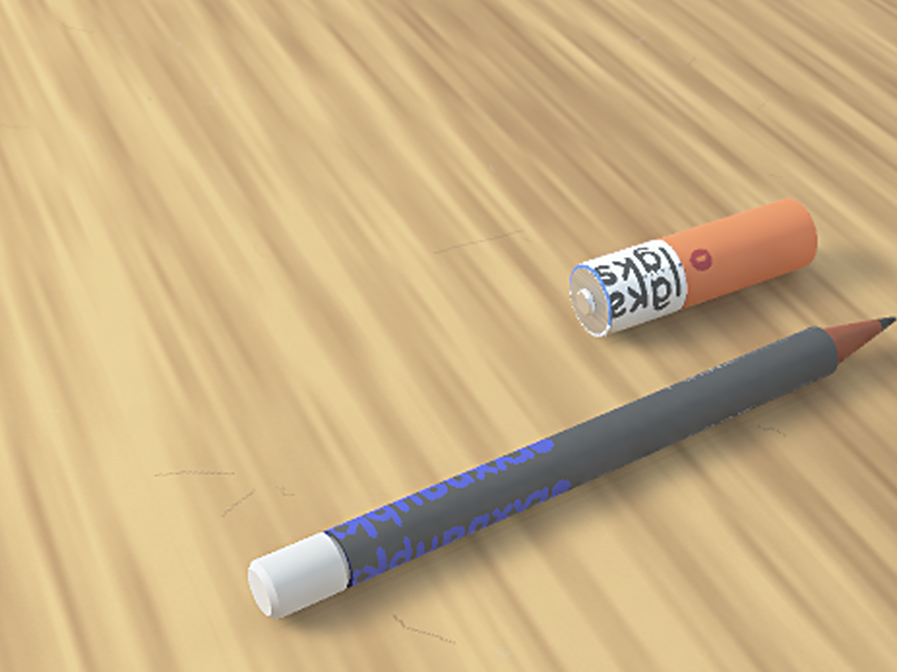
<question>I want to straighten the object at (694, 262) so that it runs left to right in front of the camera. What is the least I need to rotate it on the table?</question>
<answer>29°</answer>
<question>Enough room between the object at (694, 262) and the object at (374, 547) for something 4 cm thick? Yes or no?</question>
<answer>no</answer>
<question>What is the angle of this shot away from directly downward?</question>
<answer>55°</answer>
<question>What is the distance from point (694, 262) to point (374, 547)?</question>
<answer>9 cm</answer>
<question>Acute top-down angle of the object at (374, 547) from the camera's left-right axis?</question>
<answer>33°</answer>
